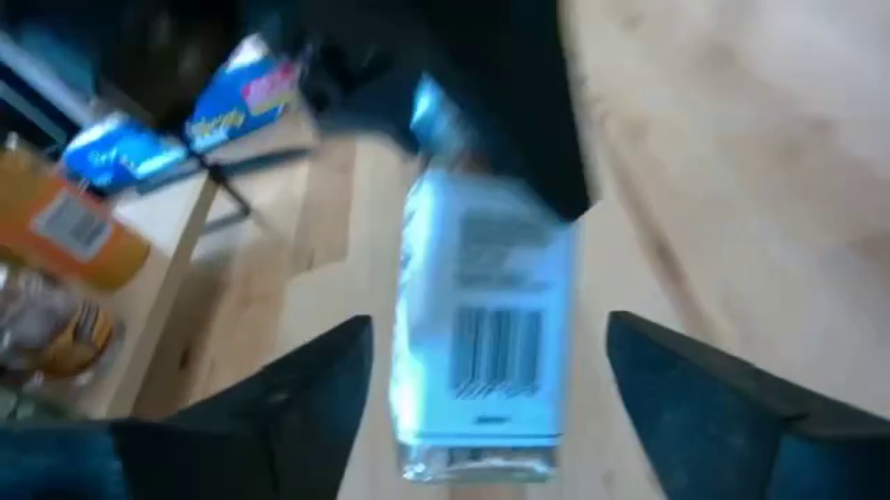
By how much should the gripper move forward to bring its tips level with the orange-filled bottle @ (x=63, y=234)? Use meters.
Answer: 0.139
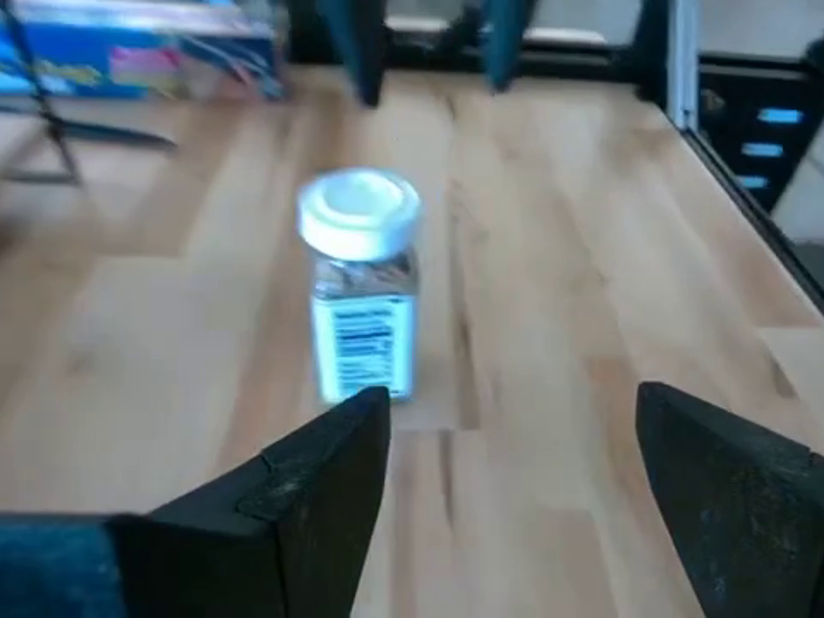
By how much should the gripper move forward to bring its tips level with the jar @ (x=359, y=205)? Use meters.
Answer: 0.108
